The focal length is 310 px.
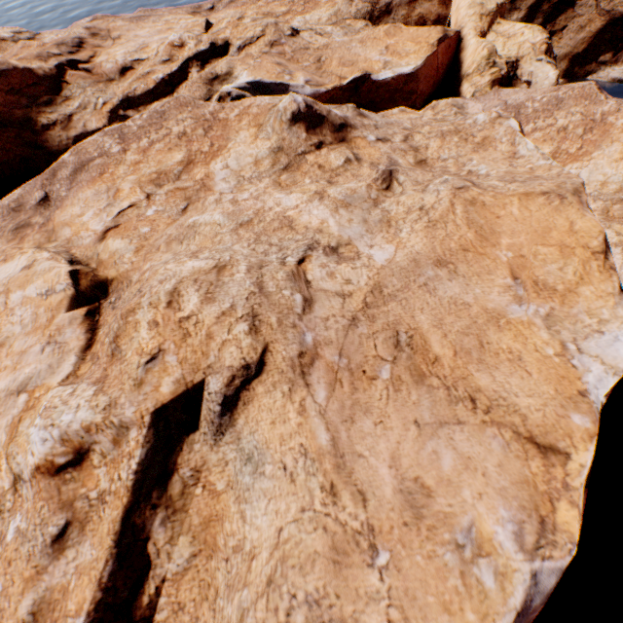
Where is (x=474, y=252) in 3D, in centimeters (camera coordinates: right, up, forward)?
(760, 274, 1452)

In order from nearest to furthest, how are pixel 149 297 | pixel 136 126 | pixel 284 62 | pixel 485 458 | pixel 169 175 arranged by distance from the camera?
pixel 485 458 → pixel 149 297 → pixel 169 175 → pixel 136 126 → pixel 284 62

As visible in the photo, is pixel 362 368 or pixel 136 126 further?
pixel 136 126

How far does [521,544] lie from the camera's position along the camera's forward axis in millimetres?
9078

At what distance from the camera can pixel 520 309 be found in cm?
1325

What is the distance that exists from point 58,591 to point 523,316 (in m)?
19.4

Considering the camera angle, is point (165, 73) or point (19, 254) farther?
point (165, 73)

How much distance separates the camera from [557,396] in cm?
1112

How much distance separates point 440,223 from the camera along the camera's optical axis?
15430 mm

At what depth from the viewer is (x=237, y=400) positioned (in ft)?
39.6

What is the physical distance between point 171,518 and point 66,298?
12.0 m

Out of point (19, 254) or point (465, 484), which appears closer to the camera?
point (465, 484)

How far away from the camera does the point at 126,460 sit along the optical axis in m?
11.1

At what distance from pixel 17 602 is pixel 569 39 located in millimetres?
69036

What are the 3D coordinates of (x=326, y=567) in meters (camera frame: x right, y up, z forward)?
(0.41, -6.95, 8.48)

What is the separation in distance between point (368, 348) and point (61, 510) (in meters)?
12.6

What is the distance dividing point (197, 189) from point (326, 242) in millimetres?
11631

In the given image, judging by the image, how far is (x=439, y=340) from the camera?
13.3m

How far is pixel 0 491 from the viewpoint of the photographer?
1178 cm

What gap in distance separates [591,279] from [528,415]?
7.03 metres

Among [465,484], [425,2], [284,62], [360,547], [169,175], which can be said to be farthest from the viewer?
[425,2]

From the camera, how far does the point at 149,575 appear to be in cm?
1051

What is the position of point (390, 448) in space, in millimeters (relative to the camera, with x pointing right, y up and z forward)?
(2720, -4689, 10680)
